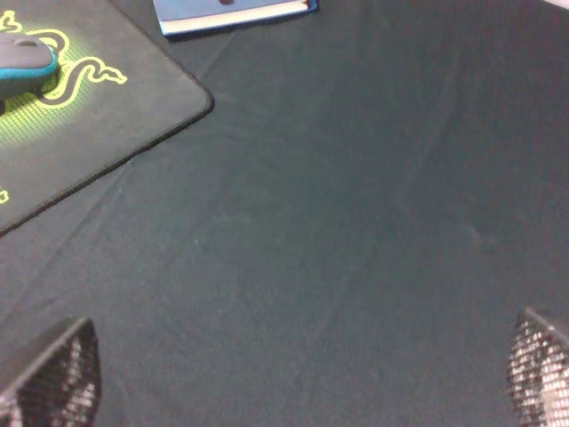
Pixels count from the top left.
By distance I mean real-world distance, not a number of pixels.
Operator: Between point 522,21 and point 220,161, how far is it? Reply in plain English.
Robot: Close to 34.7 centimetres.
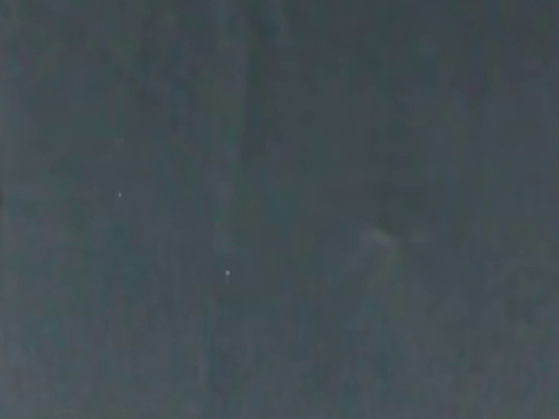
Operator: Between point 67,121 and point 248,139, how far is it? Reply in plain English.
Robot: Close to 7.9 centimetres.
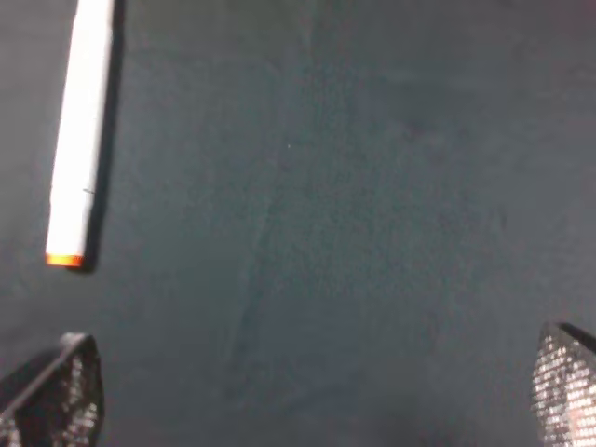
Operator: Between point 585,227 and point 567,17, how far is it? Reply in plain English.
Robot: Close to 11.3 centimetres.
